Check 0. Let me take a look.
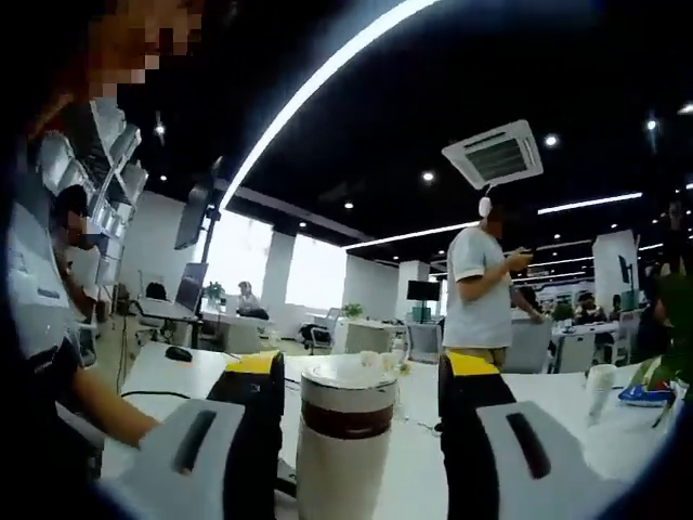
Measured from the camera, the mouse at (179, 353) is 0.51 metres away.
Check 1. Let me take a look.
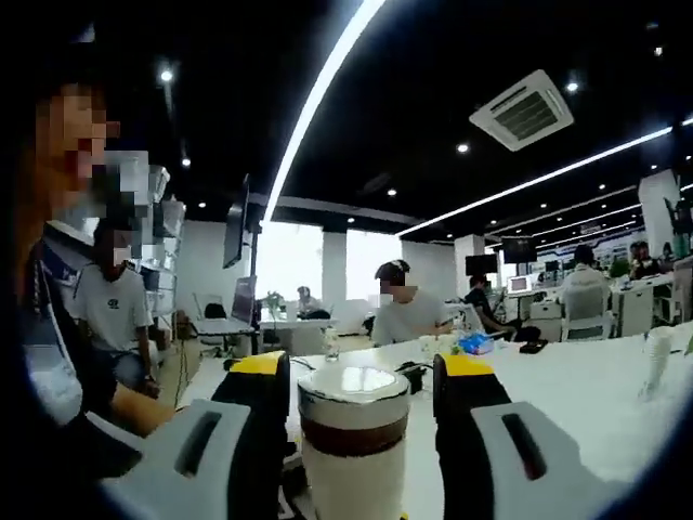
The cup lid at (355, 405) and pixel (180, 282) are 4.95 metres apart.
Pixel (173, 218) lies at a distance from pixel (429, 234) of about 5.44 metres.
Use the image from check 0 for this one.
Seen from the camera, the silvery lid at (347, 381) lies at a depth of 0.12 metres.
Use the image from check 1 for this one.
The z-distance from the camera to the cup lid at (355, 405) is 0.08 metres.
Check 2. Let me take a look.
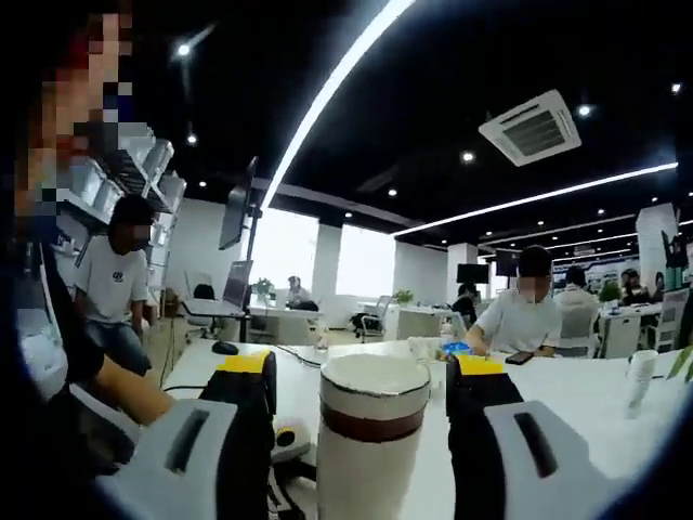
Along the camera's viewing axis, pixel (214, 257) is 3.86 metres out.
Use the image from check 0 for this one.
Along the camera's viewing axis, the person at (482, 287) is 1.04 metres out.
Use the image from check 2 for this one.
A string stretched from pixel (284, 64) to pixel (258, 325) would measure 3.05 metres.
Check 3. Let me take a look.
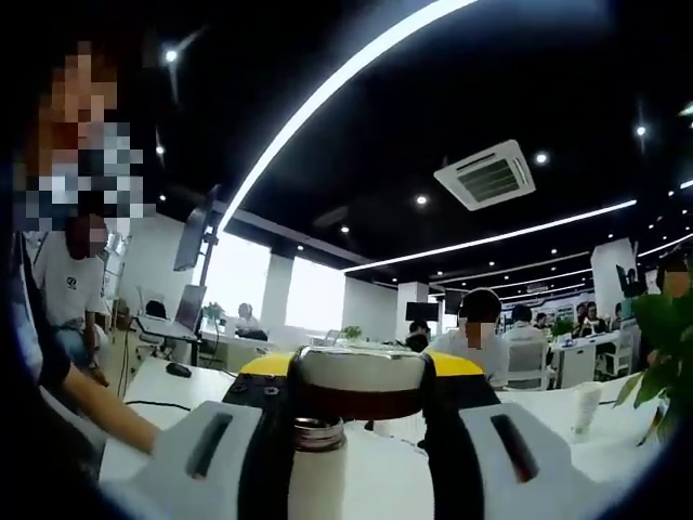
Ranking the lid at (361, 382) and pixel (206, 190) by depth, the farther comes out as pixel (206, 190).
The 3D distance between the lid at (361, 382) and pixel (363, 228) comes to 4.00 metres.
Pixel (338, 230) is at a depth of 4.26 metres.
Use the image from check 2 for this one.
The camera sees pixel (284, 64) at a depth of 1.55 metres.
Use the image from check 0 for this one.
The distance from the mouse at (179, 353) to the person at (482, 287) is 1.33 metres.
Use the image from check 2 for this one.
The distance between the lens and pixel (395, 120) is 2.32 metres.
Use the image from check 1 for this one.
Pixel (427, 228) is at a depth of 5.23 metres.
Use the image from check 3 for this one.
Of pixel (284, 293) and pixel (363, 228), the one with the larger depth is pixel (284, 293).
